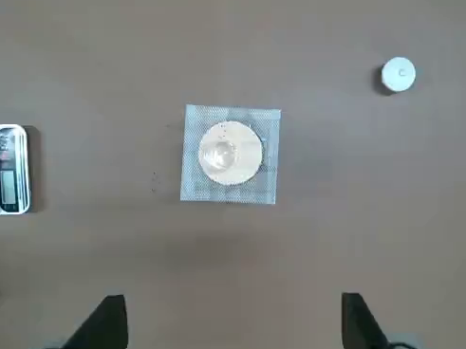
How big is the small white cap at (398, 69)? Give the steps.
Actual span ≈ 5.2 cm
Edge pixels: (398, 57), (398, 91)
Apparent span = 91 - 57 = 34 px
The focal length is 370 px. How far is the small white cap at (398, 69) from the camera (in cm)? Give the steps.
Distance from the camera = focal length × actual span / apparent span = 370 × 5.2 / 34 = 56.6 cm
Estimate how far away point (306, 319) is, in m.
0.612
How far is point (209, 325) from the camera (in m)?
0.619
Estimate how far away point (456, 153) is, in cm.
59.1
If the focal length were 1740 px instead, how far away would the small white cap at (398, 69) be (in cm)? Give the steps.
Distance from the camera = focal length × actual span / apparent span = 1740 × 5.2 / 34 = 266.1 cm
